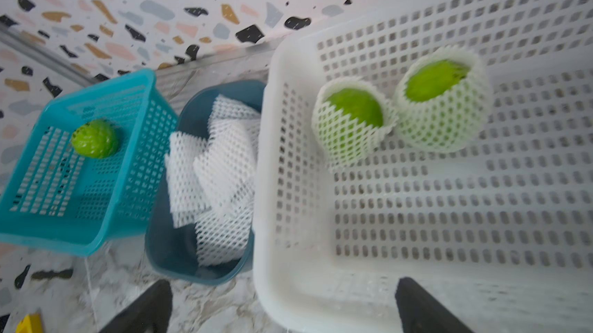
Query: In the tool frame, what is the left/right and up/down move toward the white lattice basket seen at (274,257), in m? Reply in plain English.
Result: To line the gripper up with the white lattice basket seen at (274,257) in its own frame, it should move 0.010 metres left and 0.065 metres down.
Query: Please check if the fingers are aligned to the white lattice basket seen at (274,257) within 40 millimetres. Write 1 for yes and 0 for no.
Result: 0
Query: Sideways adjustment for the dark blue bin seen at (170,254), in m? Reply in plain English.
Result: Centering the tool tip on the dark blue bin seen at (170,254) calls for a sideways translation of 0.152 metres left.
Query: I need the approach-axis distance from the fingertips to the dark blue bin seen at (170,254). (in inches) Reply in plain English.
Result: The approach depth from the fingertips to the dark blue bin seen at (170,254) is about 6.2 inches.
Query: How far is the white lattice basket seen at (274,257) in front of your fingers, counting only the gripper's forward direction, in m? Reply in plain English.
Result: The axial distance from the jaws to the white lattice basket seen at (274,257) is 0.074 metres.
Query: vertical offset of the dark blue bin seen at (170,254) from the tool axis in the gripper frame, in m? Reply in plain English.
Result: In the gripper's frame, the vertical correction needed to align with the dark blue bin seen at (170,254) is 0.152 metres down.
